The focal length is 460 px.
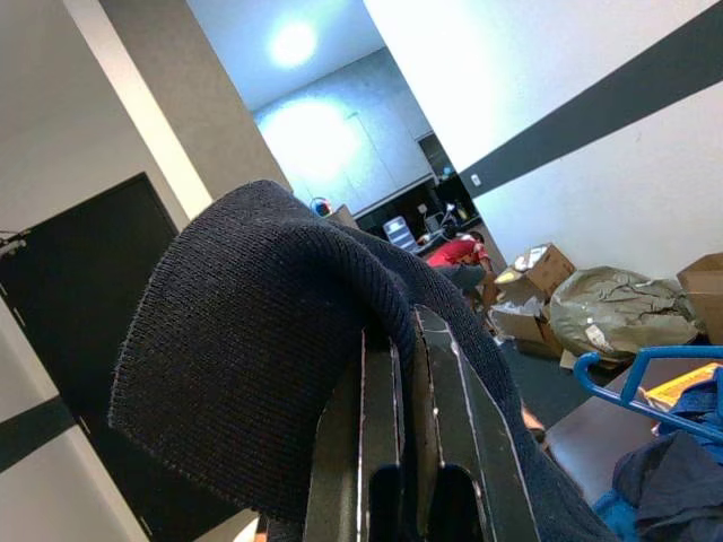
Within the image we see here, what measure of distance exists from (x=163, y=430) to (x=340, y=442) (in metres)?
0.04

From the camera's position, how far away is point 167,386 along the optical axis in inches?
3.54

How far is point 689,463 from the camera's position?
534 mm

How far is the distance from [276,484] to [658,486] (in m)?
0.61

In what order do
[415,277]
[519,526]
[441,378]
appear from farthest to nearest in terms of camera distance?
[415,277] → [441,378] → [519,526]

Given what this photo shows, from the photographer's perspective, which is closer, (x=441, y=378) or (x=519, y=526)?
(x=519, y=526)

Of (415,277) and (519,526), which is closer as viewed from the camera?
(519,526)

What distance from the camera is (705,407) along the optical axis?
2.034 feet

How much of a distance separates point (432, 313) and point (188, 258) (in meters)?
0.05

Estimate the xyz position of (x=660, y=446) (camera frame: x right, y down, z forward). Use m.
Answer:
(0.358, 0.212, 0.561)

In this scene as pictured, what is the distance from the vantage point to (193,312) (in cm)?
9.2

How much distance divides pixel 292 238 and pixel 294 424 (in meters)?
0.04

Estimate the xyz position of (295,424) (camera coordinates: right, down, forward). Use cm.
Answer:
(-1.4, 2.9, 8.8)

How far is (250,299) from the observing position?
0.301 ft

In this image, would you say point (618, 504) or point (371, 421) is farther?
point (618, 504)

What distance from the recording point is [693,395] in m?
0.65

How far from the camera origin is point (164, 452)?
8.9 cm

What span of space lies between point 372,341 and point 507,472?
0.115 ft

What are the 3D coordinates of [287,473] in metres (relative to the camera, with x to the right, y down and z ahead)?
(-0.015, 0.038, 0.086)

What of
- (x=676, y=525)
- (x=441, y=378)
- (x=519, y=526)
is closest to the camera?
(x=519, y=526)

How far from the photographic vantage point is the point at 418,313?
9.9 cm

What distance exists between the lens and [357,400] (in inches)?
3.12

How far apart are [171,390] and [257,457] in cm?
2.1
